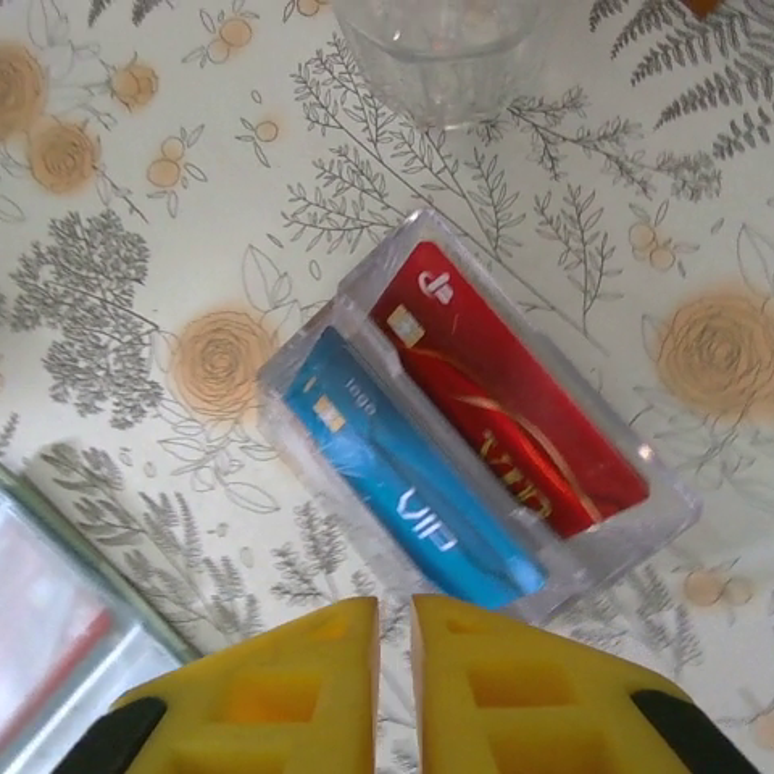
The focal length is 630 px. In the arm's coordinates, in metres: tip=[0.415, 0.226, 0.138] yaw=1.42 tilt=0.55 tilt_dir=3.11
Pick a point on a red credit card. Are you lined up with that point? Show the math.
Red credit card: pixel (460, 350)
Where the gripper would land: (416, 541)
Gap right in the image ~ 0.014 m
Gap up in the image ~ 0.053 m
Image right, in the arm's axes = (cos(yaw), sin(yaw)) = (cos(1.42), sin(1.42)) = (0.150, 0.989)
Image up, in the arm's axes = (-sin(yaw), cos(yaw)) = (-0.989, 0.150)
Move = gap right * image right + gap up * image up = 0.014 * (0.150, 0.989) + 0.053 * (-0.989, 0.150) = (-0.050, 0.022) m
Goal = tip + move = (0.415, 0.226) + (-0.050, 0.022) = (0.365, 0.248) m
Distance to move = sqrt((-0.050)**2 + 0.022**2) = 0.055 m
Lined up (within 0.02 m)? 0.055 >= 0.02, so no
